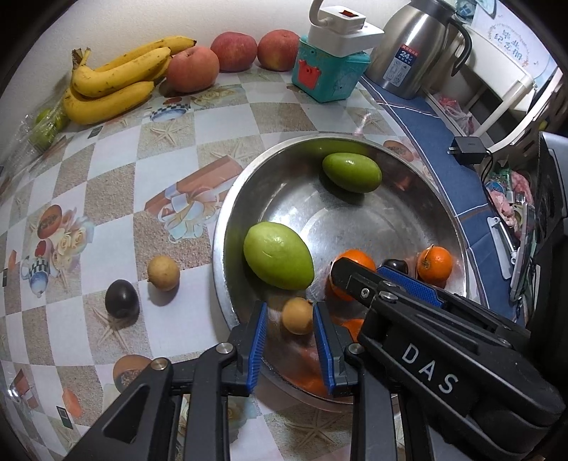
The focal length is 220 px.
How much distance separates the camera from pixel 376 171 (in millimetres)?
176

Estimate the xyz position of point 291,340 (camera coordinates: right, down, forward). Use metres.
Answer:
(0.003, 0.066, 0.148)

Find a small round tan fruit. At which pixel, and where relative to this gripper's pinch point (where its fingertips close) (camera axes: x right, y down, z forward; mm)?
(297, 316), offset (6, 3, -11)

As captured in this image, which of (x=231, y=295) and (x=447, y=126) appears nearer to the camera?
(x=231, y=295)

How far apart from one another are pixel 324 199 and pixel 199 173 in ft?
0.38

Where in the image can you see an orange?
[358,257]

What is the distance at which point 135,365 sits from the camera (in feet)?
0.39

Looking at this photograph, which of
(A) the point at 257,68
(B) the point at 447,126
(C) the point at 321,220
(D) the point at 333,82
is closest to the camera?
(C) the point at 321,220

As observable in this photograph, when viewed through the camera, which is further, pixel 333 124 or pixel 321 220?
pixel 333 124

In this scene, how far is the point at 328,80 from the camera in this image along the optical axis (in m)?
0.21

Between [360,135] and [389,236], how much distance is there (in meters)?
0.14

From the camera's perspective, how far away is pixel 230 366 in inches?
2.73

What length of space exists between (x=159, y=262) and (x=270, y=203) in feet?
0.32

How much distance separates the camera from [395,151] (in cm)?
24.0

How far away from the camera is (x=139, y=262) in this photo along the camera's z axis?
0.14 m

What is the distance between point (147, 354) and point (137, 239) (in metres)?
0.09

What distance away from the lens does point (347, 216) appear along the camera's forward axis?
0.631 feet

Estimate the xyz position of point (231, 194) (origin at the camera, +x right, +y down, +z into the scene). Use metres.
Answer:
(-0.038, -0.038, 0.142)

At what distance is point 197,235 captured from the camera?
6.34 inches
